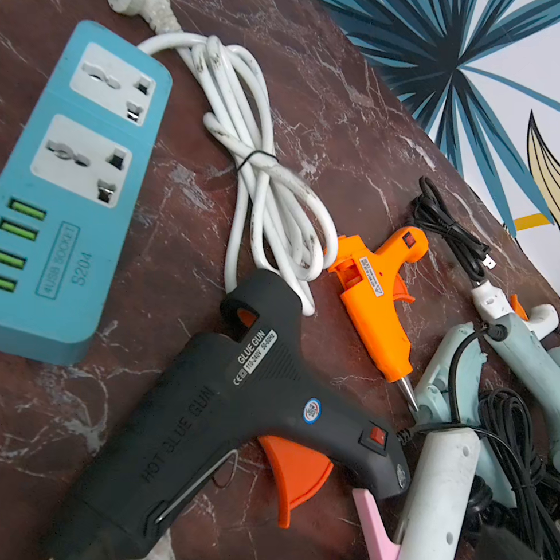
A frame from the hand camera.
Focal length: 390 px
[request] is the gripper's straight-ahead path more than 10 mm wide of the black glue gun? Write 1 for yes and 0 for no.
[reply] 1
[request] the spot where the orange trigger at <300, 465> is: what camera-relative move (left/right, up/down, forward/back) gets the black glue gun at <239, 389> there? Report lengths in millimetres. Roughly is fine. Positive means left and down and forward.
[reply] -28, 41, 25
